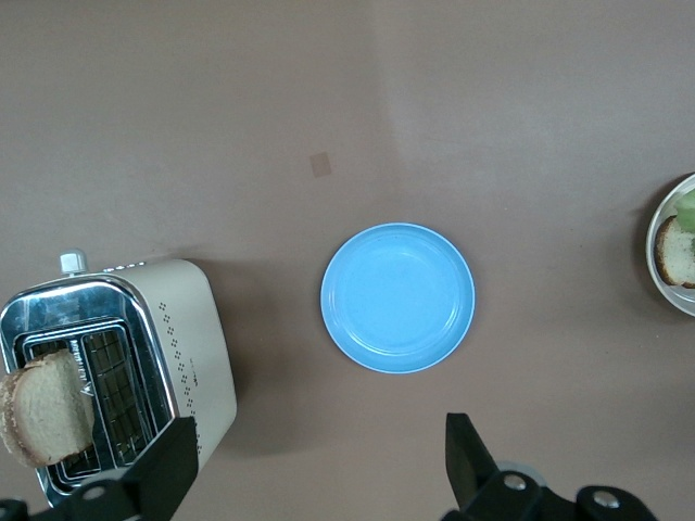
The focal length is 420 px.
* **point (403, 140) distance from lens (m):** 0.545
* **point (165, 71) camera range (m):** 0.545
* **point (85, 470) depth from viewpoint (m):** 0.414
* **point (286, 118) depth from viewpoint (m):** 0.547
* **distance point (669, 132) to point (403, 140) (m):** 0.339
* **3D distance between point (520, 58) and point (487, 187) (m):** 0.166
* **measured distance point (165, 71) to point (85, 470) (m):** 0.476
